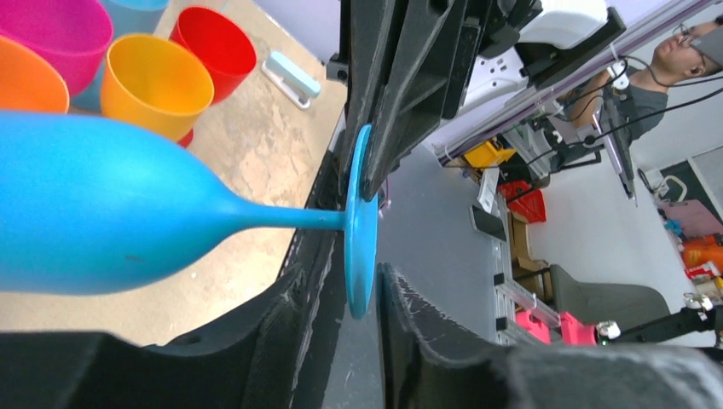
the spot at pixel 570,286 z-depth - 227.1 cm
3D dist the spot at pixel 136,332 to the spot at pixel 265,159 - 29.4 cm
the spot at pixel 174,74 camera depth - 35.0 cm
direct distance the spot at pixel 450,54–the spot at pixel 449,331 - 13.8 cm
shallower of the spot at pixel 449,331 and the spot at pixel 265,159 - The spot at pixel 449,331
more distant of the spot at pixel 136,332 / the spot at pixel 450,54 - The spot at pixel 136,332
measured depth of the spot at pixel 3,201 - 9.7 cm
